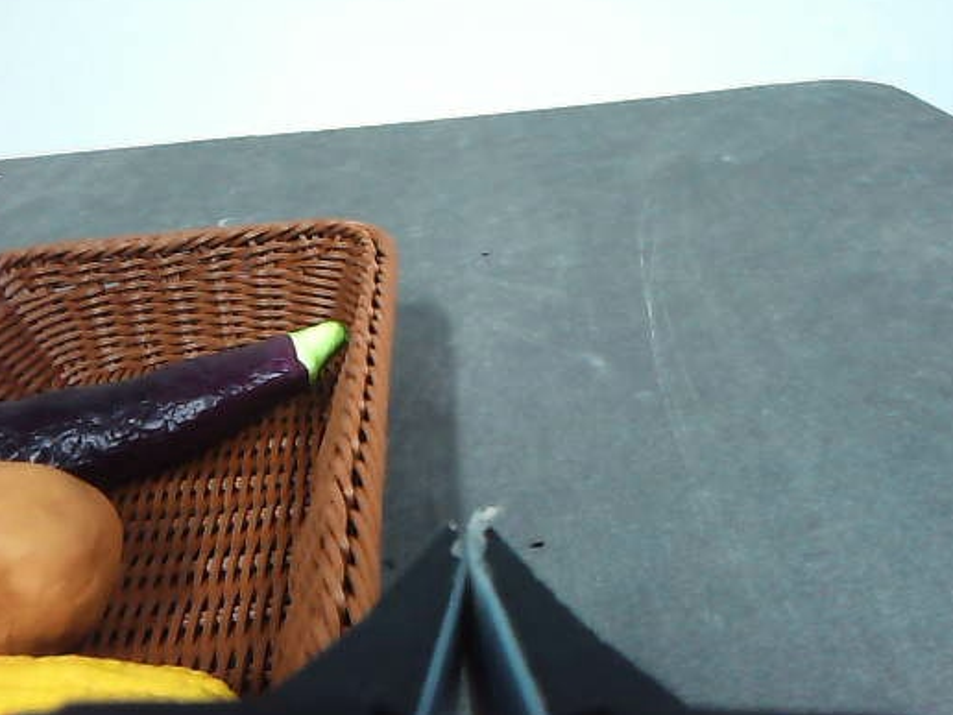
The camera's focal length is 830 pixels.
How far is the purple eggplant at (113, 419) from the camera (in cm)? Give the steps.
True size ≈ 3.6 cm
Endpoints: (105, 384), (127, 477)
Size in the image = √((127 - 105)² + (477 - 384)²) = 96 px
Depth = focal length × true size / size in the image = 830 × 3.6 / 96 = 31.1 cm
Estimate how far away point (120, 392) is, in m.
0.30
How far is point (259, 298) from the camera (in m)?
0.37
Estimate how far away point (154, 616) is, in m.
0.27
